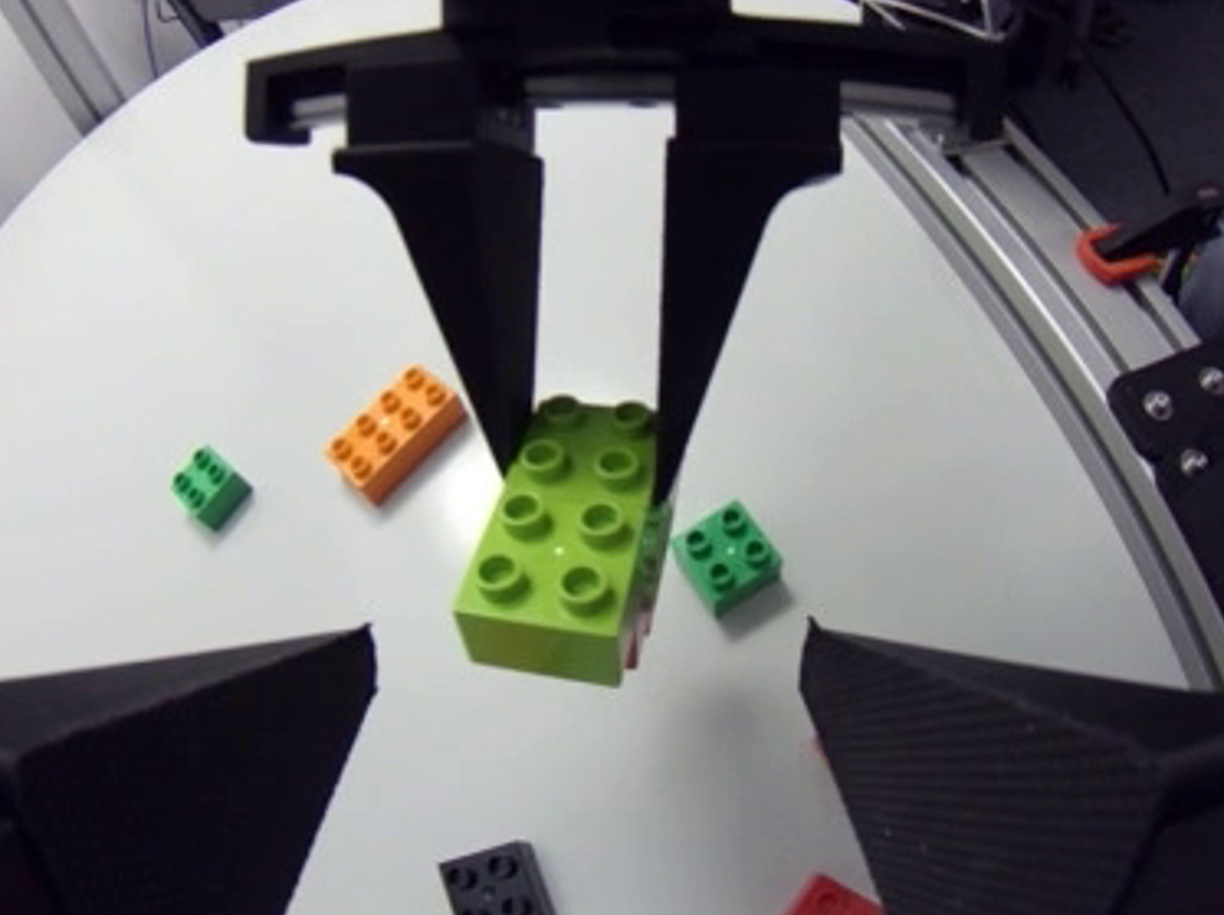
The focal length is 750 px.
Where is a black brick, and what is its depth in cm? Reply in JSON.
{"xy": [493, 883], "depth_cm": 22.7}
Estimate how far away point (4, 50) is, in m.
0.735
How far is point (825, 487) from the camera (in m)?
0.300
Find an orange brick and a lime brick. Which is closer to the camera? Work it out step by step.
Orange brick: at (398, 431), depth ≈ 33.2 cm
Lime brick: at (566, 542), depth ≈ 14.3 cm
Compare the depths: 14.3 < 33.2
Answer: lime brick
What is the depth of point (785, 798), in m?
0.241
